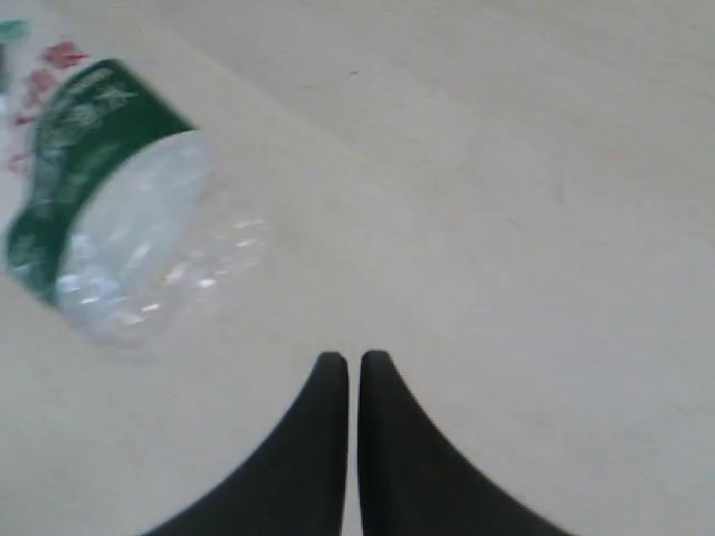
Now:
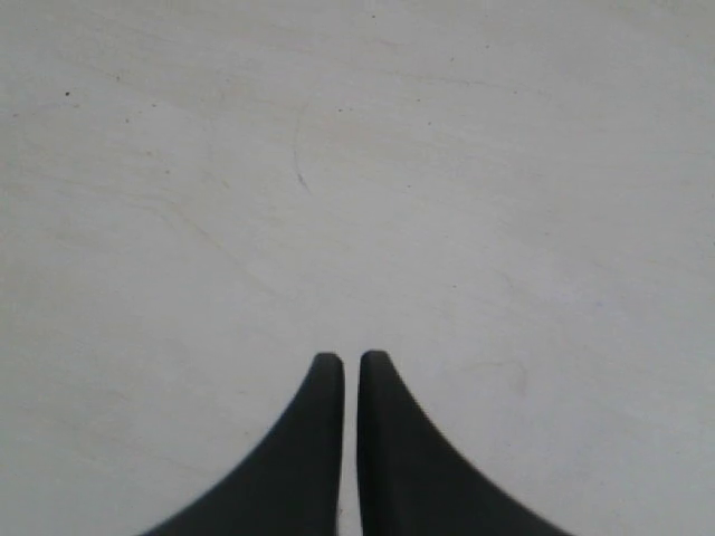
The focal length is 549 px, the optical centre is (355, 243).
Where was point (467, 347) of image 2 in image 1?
[697, 393]
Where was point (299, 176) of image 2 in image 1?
[553, 186]
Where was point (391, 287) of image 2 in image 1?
[628, 315]
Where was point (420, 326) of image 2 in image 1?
[650, 360]
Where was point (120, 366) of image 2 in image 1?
[354, 325]
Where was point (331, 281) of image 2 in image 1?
[563, 295]
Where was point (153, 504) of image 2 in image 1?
hidden
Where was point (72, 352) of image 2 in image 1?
[317, 303]
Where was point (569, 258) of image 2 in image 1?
out of view
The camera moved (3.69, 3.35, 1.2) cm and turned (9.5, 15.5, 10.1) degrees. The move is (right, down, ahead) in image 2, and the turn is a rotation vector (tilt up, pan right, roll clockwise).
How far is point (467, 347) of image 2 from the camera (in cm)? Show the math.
In image 1: (697, 393)
Lens distortion: small
Corrected for the turn = (697, 393) rotated by (-9.5, -15.5, -10.1) degrees = (554, 424)
Parallax in x = 554 − 467 = 87 px
Pixels from centre = 554 − 355 = 199 px
Depth = (focal length × move right − pixels from centre × move ahead) ÷ parallax = (549 × 3.69 − 199 × 1.2) ÷ 87 = (2025.81 − 238.8) ÷ 87 = 1787.01 ÷ 87 = 20.5 cm
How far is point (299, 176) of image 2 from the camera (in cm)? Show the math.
In image 1: (553, 186)
Lens distortion: small
Corrected for the turn = (553, 186) rotated by (-9.5, -15.5, -10.1) degrees = (392, 259)
Parallax in x = 392 − 299 = 93 px
Pixels from centre = 392 − 355 = 37 px
Depth = (focal length × move right − pixels from centre × move ahead) ÷ parallax = (549 × 3.69 − 37 × 1.2) ÷ 93 = (2025.81 − 44.4) ÷ 93 = 1981.41 ÷ 93 = 21.3 cm
